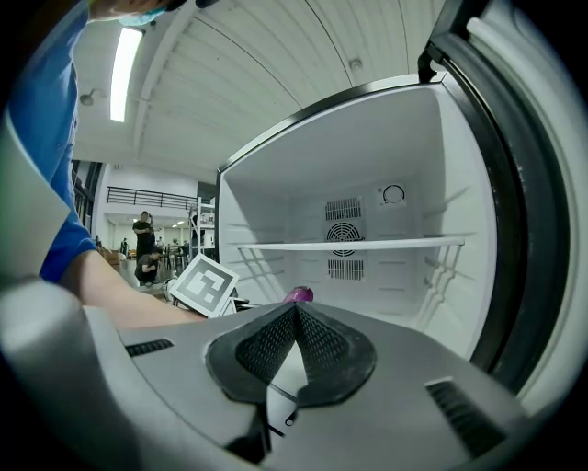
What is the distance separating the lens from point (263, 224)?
1.133 ft

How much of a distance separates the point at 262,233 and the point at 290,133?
0.237 m

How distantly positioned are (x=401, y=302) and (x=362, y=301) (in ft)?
0.301

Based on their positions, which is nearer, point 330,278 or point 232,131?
point 330,278

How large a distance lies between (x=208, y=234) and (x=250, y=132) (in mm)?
2046

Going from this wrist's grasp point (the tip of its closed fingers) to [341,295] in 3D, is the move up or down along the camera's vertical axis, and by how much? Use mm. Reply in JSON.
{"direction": "down", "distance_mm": 108}

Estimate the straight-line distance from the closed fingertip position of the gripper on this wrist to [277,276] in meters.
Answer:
0.282

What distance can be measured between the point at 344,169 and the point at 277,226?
0.227m

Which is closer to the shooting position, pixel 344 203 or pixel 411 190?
pixel 411 190

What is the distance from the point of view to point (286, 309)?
0.092 metres

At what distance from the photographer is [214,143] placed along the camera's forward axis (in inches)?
81.35

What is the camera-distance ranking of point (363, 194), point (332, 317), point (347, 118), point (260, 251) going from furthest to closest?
point (260, 251), point (363, 194), point (347, 118), point (332, 317)

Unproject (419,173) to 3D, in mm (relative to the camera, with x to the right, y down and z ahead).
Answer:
(232, -112, 199)

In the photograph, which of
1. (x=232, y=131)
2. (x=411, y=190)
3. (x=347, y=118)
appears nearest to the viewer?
(x=347, y=118)

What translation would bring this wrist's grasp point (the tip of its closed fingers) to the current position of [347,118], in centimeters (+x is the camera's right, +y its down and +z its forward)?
(6.8, -18.9, 2.6)

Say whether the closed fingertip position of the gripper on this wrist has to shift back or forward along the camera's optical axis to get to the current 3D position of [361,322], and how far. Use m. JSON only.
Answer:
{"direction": "back", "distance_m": 0.037}

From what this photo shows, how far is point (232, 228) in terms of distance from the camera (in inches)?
11.04

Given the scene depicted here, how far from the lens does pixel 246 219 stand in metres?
0.307

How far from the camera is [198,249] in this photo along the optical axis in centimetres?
223.3

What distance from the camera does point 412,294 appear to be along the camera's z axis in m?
0.230

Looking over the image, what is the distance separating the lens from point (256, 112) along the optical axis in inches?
61.14

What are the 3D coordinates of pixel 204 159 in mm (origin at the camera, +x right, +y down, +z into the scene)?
(-1981, -1569, 2469)

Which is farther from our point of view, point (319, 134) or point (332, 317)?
point (319, 134)

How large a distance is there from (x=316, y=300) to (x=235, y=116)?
7.867 feet

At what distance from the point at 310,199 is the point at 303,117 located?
0.773ft

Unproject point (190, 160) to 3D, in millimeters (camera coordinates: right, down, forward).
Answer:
(-2300, -1564, 2388)

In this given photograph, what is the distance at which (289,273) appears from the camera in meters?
0.408
